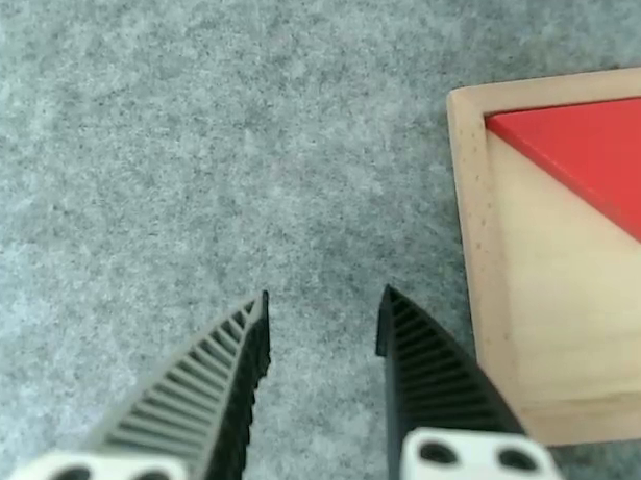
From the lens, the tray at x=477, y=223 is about 6.4 in away.
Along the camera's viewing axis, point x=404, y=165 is 6.8 in out.
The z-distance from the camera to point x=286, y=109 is 6.9 in.
